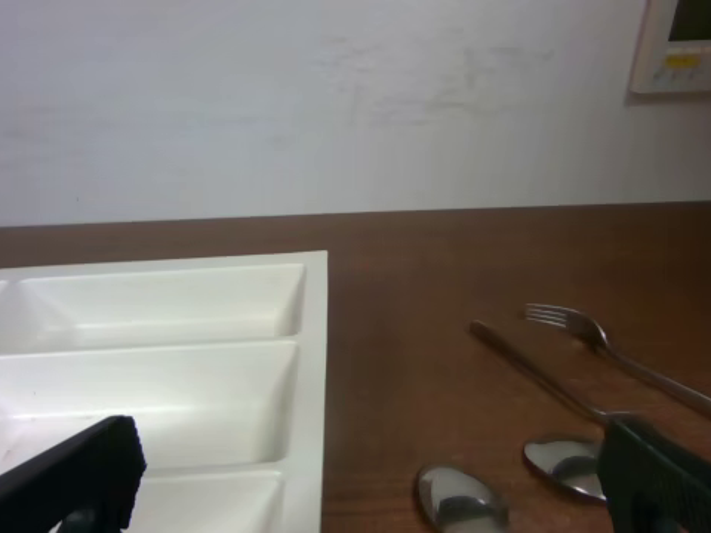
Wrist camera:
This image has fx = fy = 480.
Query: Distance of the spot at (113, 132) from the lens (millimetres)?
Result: 579 mm
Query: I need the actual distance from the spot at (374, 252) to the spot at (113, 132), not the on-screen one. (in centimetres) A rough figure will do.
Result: 35 cm
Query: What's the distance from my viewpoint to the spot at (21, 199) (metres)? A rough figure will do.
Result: 0.62 m
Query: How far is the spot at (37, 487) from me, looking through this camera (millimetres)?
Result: 68 mm
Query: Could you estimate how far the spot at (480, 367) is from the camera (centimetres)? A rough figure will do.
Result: 36 cm
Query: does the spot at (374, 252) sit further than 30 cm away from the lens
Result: Yep
